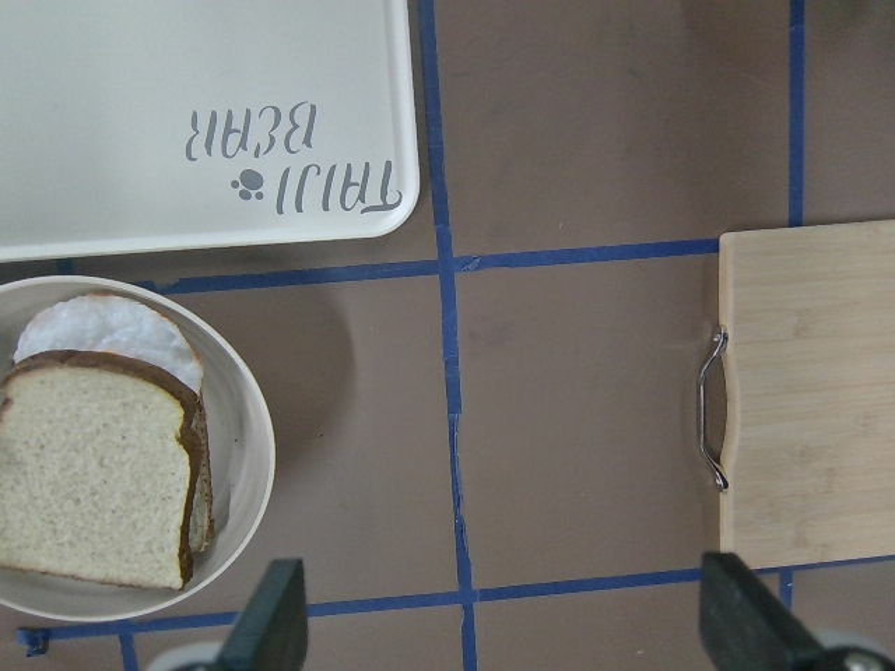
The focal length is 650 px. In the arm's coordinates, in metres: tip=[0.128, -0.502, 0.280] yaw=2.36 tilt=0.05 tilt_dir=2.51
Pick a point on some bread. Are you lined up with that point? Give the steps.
Bread: pixel (101, 429)
Going straight down, the gripper lands at: (448, 377)
Gap right in the picture ≈ -0.193 m
Gap up in the picture ≈ -0.008 m
Picture right, in the arm's axes = (cos(yaw), sin(yaw)) = (cos(2.36), sin(2.36)) = (-0.710, 0.704)
Picture up, in the arm's axes = (-sin(yaw), cos(yaw)) = (-0.704, -0.710)
Move = gap right × picture right + gap up × picture up = -0.193 × (-0.710, 0.704) + (-0.008) × (-0.704, -0.710) = (0.143, -0.130) m
Goal = tip + move = (0.128, -0.502) + (0.143, -0.130) = (0.271, -0.632) m
Length of the move = √(0.143² + (-0.130)²) = 0.193 m
Lined up (within 0.02 m)? 0.193 ≥ 0.02, so no
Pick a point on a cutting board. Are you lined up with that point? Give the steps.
Cutting board: pixel (806, 306)
Going straight down, the gripper lands at: (448, 377)
Gap right in the picture ≈ 0.239 m
Gap up in the picture ≈ 0.043 m
Picture right, in the arm's axes = (cos(yaw), sin(yaw)) = (cos(2.36), sin(2.36)) = (-0.710, 0.704)
Picture up, in the arm's axes = (-sin(yaw), cos(yaw)) = (-0.704, -0.710)
Move = gap right × picture right + gap up × picture up = 0.239 × (-0.710, 0.704) + 0.043 × (-0.704, -0.710) = (-0.200, 0.138) m
Goal = tip + move = (0.128, -0.502) + (-0.200, 0.138) = (-0.072, -0.364) m
Length of the move = √((-0.200)² + 0.138²) = 0.243 m
Lined up (within 0.02 m)? 0.243 ≥ 0.02, so no
